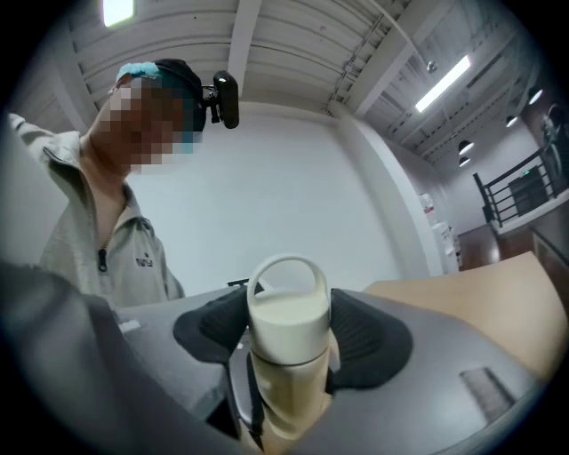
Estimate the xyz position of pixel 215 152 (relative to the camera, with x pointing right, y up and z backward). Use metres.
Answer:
(-0.521, 0.513, -0.823)

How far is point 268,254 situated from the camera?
709 mm

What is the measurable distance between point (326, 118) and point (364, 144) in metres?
0.54

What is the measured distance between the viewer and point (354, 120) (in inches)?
48.12

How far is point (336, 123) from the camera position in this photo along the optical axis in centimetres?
136.3

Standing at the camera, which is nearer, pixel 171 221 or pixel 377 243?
pixel 171 221

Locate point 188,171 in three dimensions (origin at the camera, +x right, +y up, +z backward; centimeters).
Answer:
(-65.2, 34.0, -72.0)

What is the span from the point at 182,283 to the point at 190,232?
0.26 m

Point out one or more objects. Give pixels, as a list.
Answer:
- lid [286,315]

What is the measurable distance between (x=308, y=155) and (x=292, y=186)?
0.40 m

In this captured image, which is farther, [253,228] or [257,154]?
[257,154]

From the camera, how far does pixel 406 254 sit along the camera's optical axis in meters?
0.97

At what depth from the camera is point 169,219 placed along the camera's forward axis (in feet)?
1.98

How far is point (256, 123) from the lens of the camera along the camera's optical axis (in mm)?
1040

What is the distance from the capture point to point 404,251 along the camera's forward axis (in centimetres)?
98.0

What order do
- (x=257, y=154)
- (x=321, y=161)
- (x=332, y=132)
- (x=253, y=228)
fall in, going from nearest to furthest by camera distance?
(x=253, y=228) < (x=257, y=154) < (x=321, y=161) < (x=332, y=132)

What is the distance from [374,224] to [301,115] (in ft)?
4.32

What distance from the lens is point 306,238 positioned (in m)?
0.81
